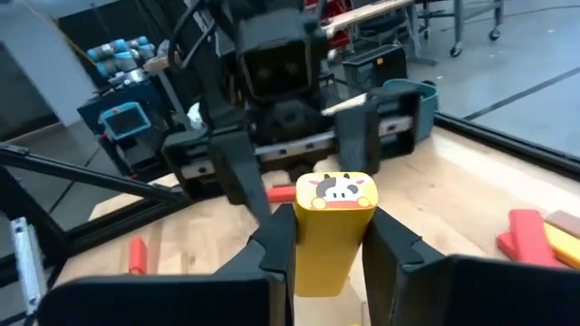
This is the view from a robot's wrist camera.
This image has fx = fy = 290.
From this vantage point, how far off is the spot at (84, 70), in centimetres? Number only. 398.5
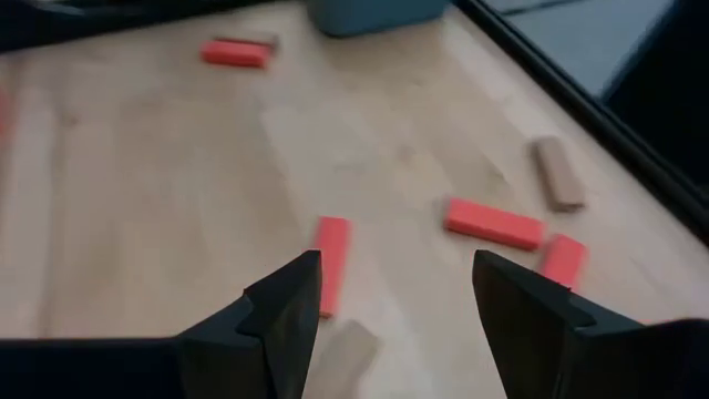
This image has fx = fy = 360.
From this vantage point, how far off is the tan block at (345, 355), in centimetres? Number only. 23.7
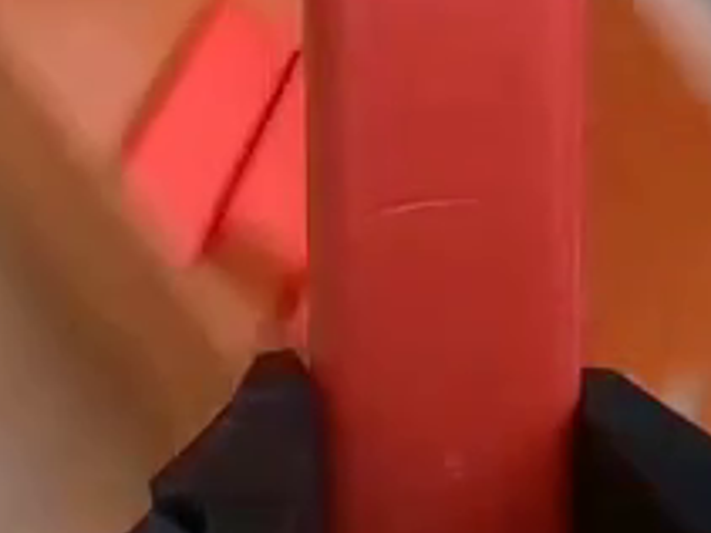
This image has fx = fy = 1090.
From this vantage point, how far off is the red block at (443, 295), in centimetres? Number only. 9.1
